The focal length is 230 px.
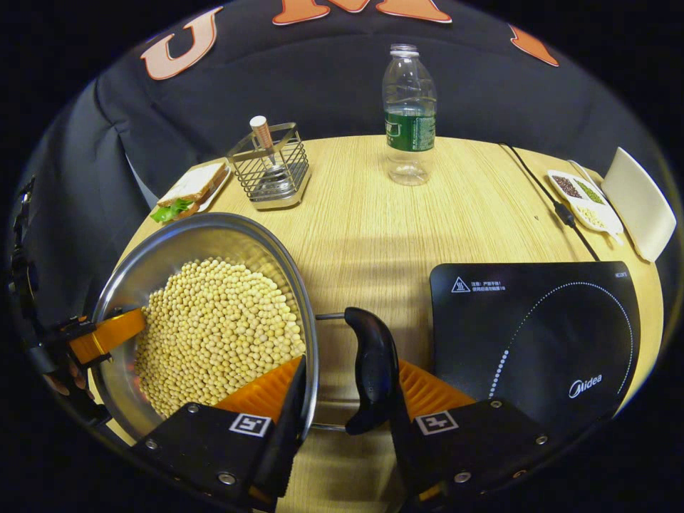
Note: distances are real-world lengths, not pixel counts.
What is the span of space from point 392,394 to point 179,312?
22.7 centimetres

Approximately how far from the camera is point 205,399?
13.1 centimetres

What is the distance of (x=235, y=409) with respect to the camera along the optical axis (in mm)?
66

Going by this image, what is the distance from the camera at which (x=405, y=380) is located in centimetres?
9.3

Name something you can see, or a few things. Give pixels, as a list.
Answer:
- cable [552, 206]
- black induction cooktop [539, 335]
- wire basket [271, 174]
- plastic bottle [409, 113]
- wooden table [382, 235]
- white board [643, 204]

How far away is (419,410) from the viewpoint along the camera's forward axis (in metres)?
0.067

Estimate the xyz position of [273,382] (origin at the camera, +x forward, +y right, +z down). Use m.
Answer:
(0.094, -0.035, 0.072)

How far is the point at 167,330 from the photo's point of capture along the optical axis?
0.179 metres

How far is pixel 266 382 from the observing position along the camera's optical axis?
9.4cm

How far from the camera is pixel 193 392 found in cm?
13.5

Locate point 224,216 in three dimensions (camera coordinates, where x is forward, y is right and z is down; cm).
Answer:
(17.5, -10.1, -3.9)

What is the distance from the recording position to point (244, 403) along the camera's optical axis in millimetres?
72
